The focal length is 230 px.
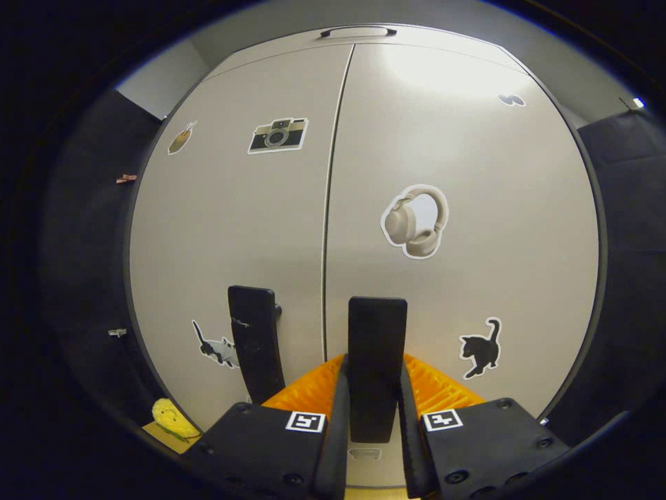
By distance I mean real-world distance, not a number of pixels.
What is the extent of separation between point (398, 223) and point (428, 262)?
35mm

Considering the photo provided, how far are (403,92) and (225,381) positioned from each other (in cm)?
34.7

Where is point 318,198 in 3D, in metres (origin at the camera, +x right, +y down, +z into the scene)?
(-0.011, -0.041, 0.153)

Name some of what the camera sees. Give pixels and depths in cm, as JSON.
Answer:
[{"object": "black cat", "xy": [481, 347], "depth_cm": 12.1}]

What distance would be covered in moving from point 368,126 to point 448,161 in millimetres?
70

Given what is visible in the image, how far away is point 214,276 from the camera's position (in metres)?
0.166

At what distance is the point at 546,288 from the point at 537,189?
94 millimetres

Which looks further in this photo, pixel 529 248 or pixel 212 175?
pixel 212 175

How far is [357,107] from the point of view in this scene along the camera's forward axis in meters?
0.153

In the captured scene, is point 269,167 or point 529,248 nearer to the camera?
point 529,248

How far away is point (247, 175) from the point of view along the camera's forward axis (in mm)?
167

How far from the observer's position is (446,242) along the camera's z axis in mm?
132

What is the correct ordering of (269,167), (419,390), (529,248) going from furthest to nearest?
(269,167) > (529,248) > (419,390)

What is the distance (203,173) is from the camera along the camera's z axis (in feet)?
0.589

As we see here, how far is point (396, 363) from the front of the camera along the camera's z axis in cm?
10.1

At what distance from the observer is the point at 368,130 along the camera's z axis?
149 mm

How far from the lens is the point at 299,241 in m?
0.153

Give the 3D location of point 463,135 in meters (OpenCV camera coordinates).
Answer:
(0.099, -0.107, 0.134)
